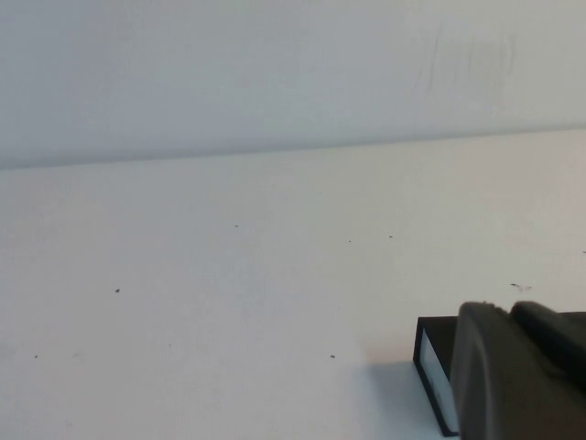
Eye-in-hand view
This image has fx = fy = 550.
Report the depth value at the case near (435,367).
approx. 32.9 centimetres
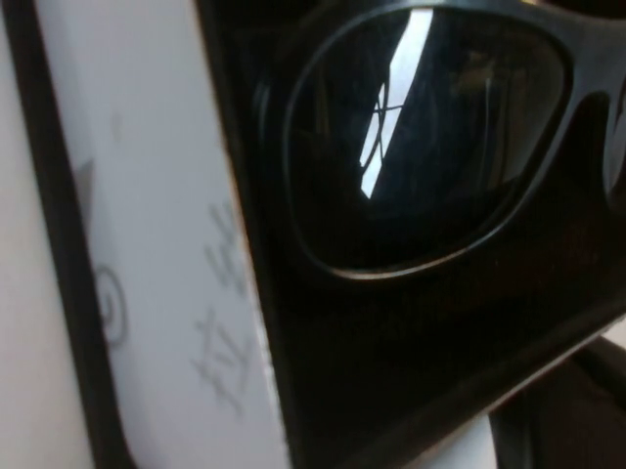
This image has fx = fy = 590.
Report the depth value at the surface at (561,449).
approx. 6.6 centimetres
